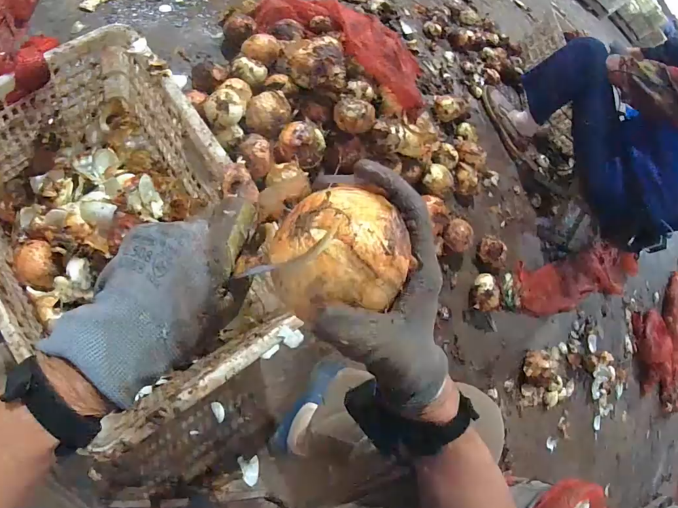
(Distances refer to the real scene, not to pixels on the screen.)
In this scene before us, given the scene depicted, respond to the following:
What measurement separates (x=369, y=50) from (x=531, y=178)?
0.675 metres

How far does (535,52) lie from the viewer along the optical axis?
1209mm

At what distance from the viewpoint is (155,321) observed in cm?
20.5

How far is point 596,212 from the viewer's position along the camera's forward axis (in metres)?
1.267

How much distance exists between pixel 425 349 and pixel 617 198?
149.9cm

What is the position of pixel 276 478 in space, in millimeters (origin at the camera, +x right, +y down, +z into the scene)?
(-105, 427, 672)

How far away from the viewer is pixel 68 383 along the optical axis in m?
0.177

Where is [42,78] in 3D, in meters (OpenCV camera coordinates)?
(-0.415, -0.278, 0.430)

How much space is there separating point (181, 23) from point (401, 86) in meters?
0.551

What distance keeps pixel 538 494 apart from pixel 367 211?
2.413ft

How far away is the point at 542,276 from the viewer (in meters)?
1.087

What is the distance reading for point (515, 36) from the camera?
1.337 meters

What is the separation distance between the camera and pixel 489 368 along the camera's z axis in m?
0.949

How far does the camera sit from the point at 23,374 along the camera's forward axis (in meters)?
0.167

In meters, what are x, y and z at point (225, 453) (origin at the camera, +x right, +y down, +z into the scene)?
(-0.197, 0.363, 0.644)

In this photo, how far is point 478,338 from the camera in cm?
95.3
